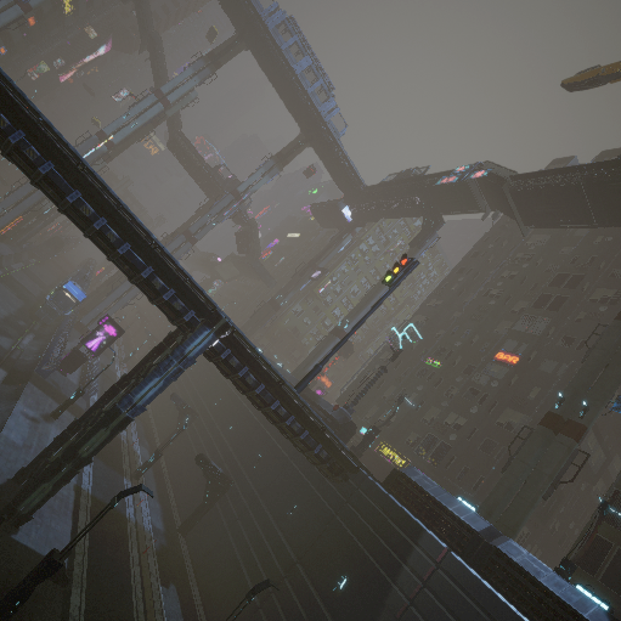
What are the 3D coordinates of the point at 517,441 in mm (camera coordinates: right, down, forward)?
(16037, 10148, 31855)

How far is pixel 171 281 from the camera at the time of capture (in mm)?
16882

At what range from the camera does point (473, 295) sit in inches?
1719

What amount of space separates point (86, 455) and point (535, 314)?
37.7m

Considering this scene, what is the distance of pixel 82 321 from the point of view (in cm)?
4774

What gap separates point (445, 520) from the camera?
19.8m

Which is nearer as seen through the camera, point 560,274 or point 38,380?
point 38,380

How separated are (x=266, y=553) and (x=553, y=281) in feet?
117

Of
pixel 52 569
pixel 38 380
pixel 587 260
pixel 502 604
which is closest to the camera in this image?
pixel 52 569

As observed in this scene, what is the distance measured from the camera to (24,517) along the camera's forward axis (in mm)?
15832

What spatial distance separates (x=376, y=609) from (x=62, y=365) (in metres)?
29.4

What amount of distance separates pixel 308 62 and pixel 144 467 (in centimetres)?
5034

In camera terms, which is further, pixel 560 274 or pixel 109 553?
pixel 560 274

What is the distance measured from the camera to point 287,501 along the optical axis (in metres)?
25.5

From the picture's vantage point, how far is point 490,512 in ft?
73.8

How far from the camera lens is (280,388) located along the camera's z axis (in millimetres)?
20232

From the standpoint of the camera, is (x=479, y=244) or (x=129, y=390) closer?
(x=129, y=390)

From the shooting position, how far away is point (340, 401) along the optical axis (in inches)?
1752

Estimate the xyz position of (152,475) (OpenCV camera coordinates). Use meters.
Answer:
(-13.10, 13.55, 32.13)

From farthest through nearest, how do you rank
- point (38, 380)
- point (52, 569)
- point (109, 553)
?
point (38, 380)
point (109, 553)
point (52, 569)

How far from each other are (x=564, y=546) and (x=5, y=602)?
42561mm

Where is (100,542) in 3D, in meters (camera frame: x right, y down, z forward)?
(-10.69, 11.70, 19.76)

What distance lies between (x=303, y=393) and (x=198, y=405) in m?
14.0
